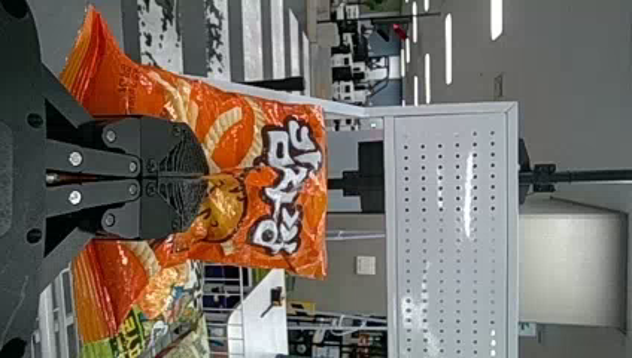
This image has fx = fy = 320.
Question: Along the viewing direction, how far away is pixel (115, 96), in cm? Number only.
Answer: 16

